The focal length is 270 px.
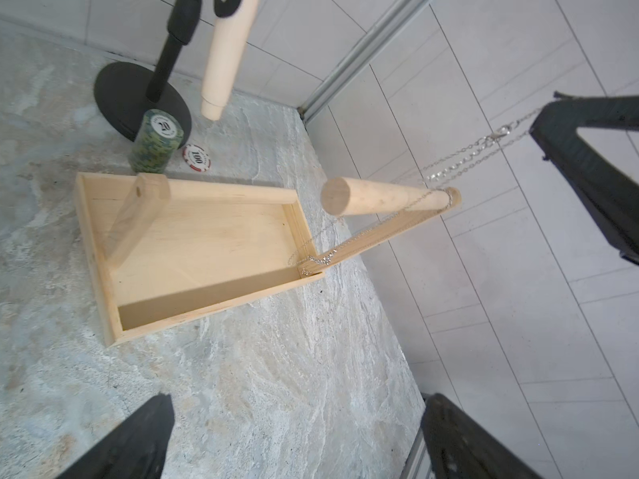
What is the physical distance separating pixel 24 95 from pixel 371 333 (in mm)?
575

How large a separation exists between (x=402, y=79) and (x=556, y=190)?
33.6 centimetres

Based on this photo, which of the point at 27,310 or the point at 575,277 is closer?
the point at 27,310

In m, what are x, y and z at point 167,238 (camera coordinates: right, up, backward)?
(-0.177, 0.001, -0.296)

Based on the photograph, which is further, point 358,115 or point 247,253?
point 358,115

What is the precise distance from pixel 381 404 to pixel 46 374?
47.3cm

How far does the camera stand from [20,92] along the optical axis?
24.3 centimetres

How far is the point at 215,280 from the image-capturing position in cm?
32.2

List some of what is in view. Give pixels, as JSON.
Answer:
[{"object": "necklace", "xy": [465, 154]}]

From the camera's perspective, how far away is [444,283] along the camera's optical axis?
59.9 centimetres

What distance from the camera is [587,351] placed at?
49.0 centimetres

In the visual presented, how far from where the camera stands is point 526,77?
19.26 inches

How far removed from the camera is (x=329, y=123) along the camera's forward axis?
67.9 centimetres

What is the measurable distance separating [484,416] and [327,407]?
0.42m

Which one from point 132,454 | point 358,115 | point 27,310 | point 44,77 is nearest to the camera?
point 132,454

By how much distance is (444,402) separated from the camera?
0.282 feet

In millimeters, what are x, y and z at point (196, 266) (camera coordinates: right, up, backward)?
(-150, -31, -311)

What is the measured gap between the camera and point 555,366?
1.694ft
